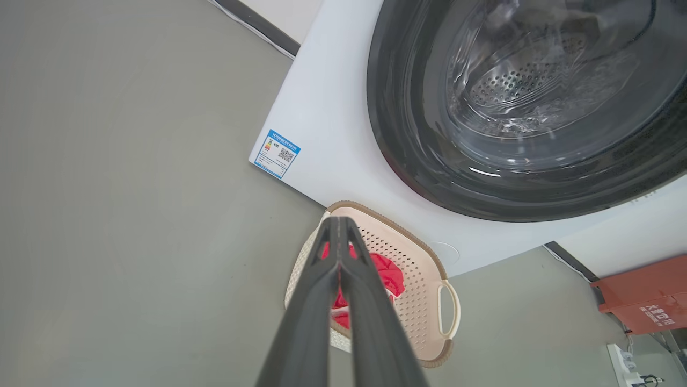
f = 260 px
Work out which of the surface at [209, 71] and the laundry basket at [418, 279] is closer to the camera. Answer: the laundry basket at [418, 279]
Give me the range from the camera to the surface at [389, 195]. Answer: 534mm
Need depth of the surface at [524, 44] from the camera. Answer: 356mm
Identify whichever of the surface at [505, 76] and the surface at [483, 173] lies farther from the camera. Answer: the surface at [483, 173]
